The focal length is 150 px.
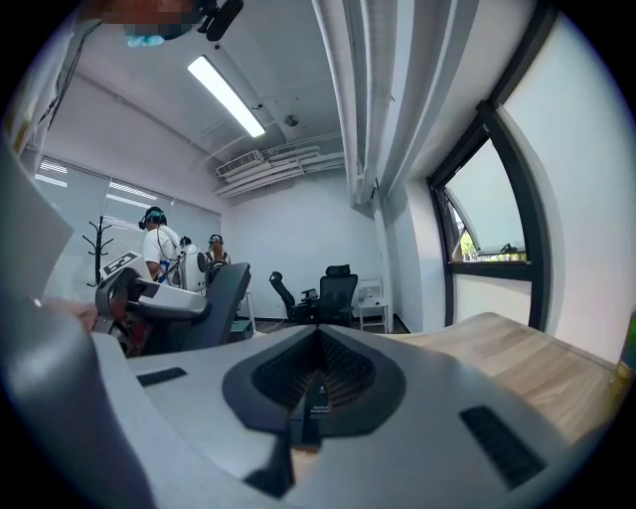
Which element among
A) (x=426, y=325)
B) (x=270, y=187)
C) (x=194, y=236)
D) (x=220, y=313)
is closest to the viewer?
(x=220, y=313)

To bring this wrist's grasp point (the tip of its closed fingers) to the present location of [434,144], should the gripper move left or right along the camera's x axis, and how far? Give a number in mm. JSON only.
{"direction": "right", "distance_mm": 811}

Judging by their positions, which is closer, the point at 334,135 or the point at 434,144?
the point at 434,144

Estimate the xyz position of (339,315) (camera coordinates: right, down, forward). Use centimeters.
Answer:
(25.7, 73.5, 163.5)

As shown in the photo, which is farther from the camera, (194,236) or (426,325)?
(194,236)

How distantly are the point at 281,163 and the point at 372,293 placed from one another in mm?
2456

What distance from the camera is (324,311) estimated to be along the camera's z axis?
169.7 cm

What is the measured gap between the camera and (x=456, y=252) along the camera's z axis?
1052 mm

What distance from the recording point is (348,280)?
5.682 ft

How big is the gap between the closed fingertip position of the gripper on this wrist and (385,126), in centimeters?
126.0

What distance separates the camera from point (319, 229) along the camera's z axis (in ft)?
8.265

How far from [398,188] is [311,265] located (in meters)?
1.718

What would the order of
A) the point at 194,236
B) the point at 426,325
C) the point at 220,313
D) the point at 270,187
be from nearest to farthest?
the point at 220,313, the point at 426,325, the point at 194,236, the point at 270,187

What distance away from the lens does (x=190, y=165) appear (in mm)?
2050

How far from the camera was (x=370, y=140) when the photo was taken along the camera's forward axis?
0.991 m

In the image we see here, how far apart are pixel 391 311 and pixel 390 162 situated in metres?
1.753

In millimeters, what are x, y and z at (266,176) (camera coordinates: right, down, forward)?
(-887, -1332, 2418)

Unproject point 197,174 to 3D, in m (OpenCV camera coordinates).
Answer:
(-2.276, -1.470, 2.215)

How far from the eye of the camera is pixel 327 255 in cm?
245.4

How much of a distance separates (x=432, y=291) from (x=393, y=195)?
1.224 metres

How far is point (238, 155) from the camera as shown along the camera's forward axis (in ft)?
8.055

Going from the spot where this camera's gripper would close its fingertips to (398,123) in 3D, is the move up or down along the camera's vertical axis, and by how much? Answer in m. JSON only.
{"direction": "up", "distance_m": 0.999}

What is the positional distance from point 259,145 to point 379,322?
3.628 meters

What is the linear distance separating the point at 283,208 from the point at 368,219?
1527 mm

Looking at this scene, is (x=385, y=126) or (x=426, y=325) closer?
(x=385, y=126)

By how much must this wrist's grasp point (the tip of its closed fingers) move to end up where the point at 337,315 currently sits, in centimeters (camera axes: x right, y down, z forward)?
(24.2, 68.5, 153.8)

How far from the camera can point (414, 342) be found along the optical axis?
16.93 inches
